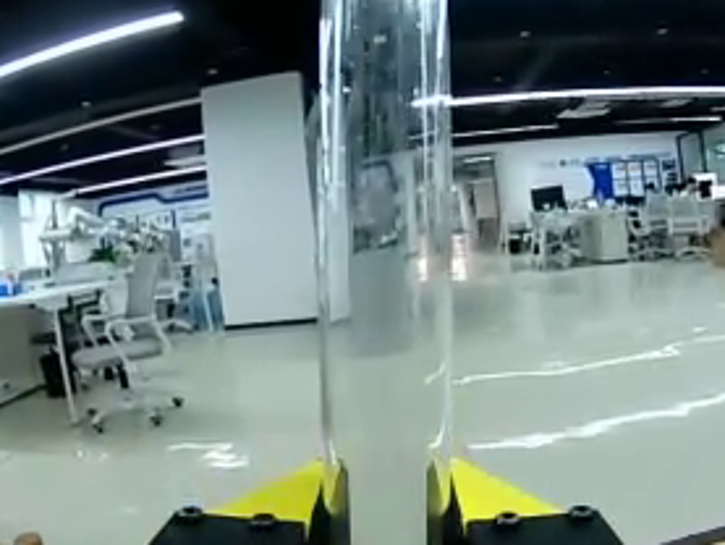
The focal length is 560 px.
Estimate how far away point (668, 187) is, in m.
5.621
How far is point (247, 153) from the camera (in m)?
4.931
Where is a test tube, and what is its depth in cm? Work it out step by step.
Location: (380, 150)
Opposite edges: (318, 234), (448, 234)
Size in pixels = 448 - 318 = 130 px
Real size ~ 2.2 cm
Depth = focal length * real size / size in pixels = 560 * 2.2 / 130 = 9.5 cm
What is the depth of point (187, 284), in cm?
514.2
